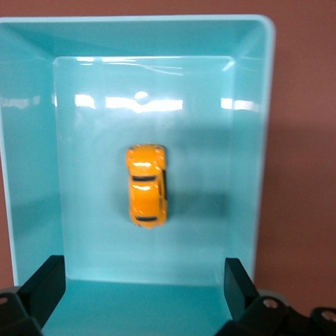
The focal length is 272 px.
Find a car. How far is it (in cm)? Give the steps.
Pixel: (147, 185)
Endpoints: (145, 144), (148, 227)
Apparent span = √((148 − 145)² + (227 − 144)²) = 83 px
Physical span ≈ 10.2 cm
Distance = focal length × physical span / apparent span = 272 × 10.2 / 83 = 33.4 cm
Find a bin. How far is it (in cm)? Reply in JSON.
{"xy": [27, 174], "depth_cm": 29.6}
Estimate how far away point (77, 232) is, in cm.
37.2
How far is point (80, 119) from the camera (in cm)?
34.3
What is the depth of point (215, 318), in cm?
31.9
